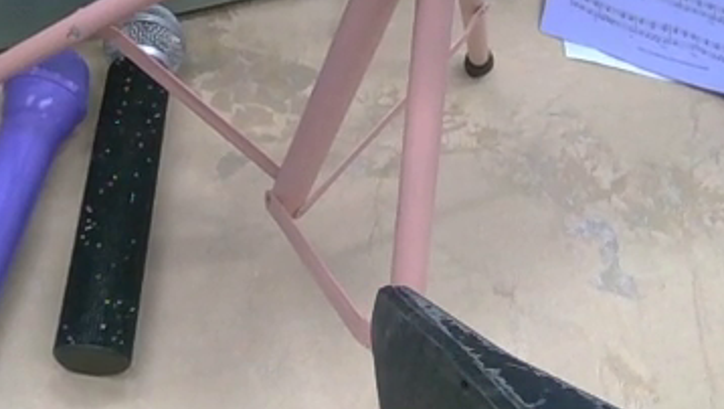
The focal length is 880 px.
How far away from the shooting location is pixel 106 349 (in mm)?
406

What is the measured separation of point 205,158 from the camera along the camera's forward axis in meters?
0.526

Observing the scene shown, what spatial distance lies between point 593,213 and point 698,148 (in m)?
0.119

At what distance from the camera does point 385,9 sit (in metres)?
0.352

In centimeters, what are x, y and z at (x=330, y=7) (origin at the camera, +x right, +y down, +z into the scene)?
(-2.5, -14.4, 63.7)

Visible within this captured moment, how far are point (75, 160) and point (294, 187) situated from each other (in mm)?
140

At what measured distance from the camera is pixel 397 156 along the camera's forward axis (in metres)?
0.576

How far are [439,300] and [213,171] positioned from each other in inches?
6.01

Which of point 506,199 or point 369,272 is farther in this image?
point 506,199

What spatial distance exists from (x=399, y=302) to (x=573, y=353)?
1.377 feet

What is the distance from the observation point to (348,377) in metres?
0.479

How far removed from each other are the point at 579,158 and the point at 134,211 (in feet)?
1.041

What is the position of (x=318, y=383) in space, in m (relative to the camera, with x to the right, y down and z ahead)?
(-0.025, 0.094, 0.471)

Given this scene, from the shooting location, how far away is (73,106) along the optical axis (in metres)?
0.473

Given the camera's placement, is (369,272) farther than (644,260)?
No

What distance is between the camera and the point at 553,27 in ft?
2.290

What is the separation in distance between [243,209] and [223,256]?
3.5cm

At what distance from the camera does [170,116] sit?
0.536 m

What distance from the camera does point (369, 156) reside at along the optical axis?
56.9 centimetres

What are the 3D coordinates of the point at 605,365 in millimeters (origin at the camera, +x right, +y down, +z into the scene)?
(135, 91, 537)
